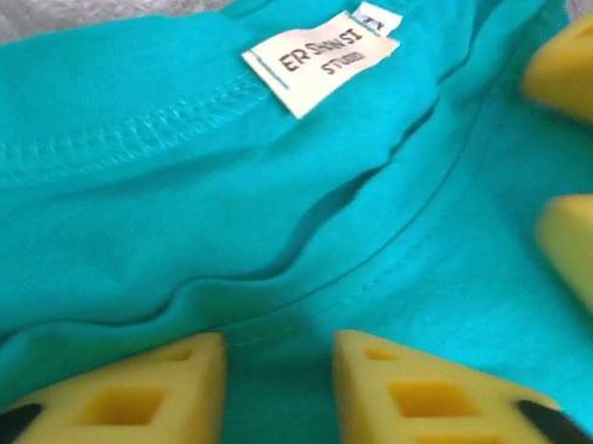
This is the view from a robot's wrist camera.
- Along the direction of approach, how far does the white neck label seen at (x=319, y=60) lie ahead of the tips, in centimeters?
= 3.8
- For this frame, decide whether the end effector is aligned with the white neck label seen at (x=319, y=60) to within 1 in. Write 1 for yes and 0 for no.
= 0
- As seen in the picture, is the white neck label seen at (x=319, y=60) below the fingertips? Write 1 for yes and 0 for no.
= 0
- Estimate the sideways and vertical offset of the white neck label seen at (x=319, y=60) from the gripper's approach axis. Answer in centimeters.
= 1.0 right, 5.1 up
